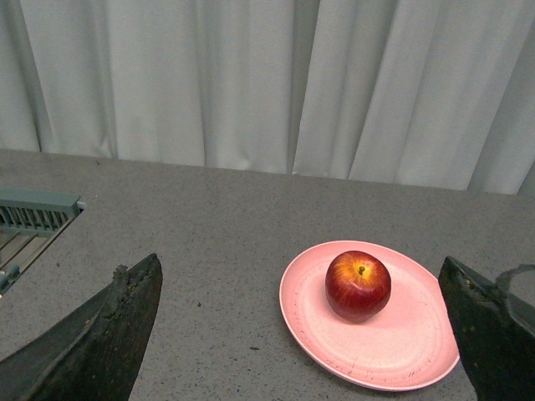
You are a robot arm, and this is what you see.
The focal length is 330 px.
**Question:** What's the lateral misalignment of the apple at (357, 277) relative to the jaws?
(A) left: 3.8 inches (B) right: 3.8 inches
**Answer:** B

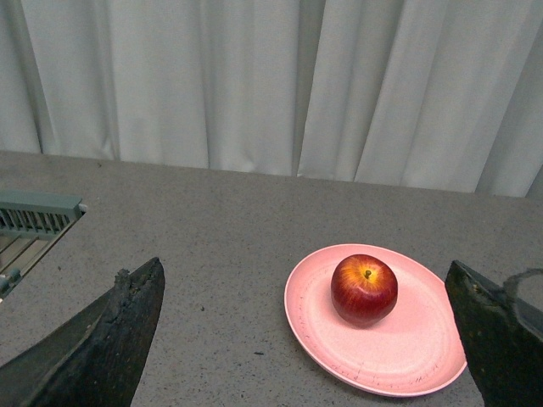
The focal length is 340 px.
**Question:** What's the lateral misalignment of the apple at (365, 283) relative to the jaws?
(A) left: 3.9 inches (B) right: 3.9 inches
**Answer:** B

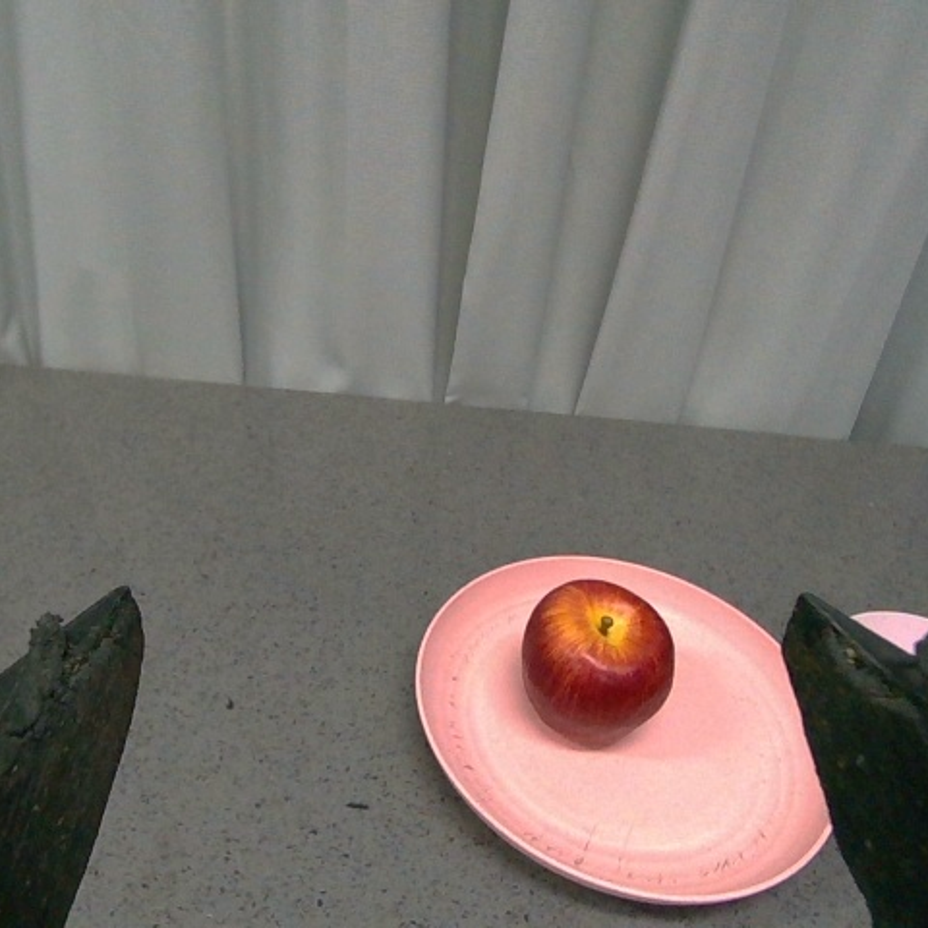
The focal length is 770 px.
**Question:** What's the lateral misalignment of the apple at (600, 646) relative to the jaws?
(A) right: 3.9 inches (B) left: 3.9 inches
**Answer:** A

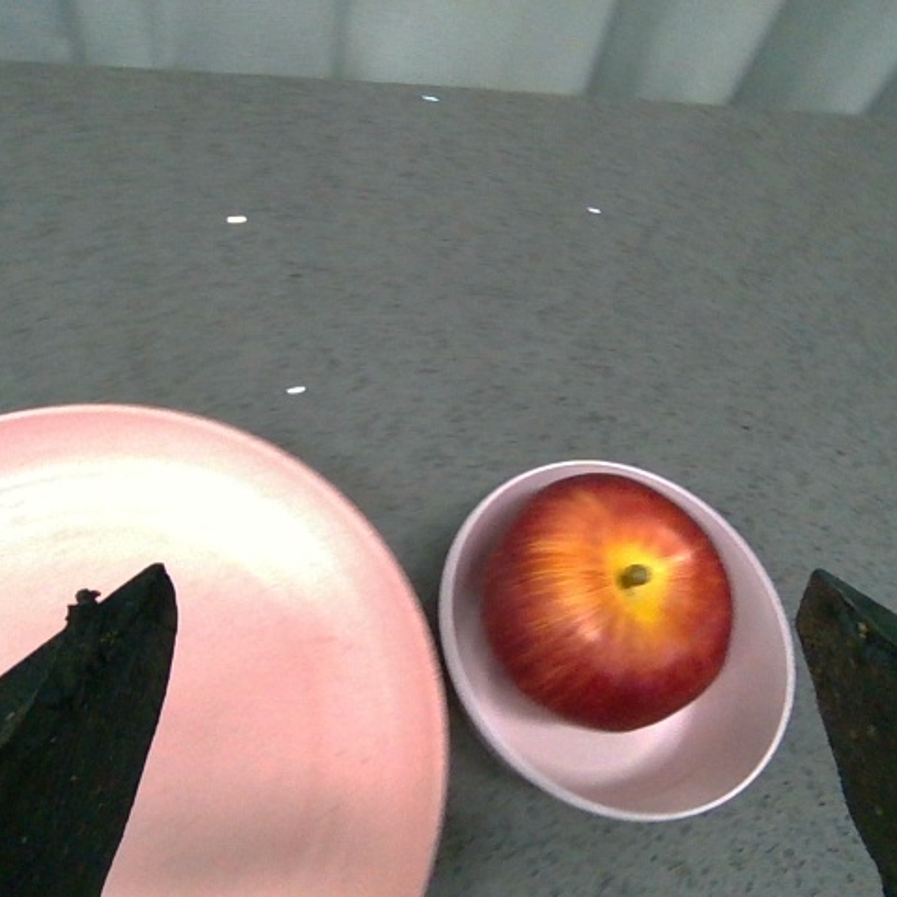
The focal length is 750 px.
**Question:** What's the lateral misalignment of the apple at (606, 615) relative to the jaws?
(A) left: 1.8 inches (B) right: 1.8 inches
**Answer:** B

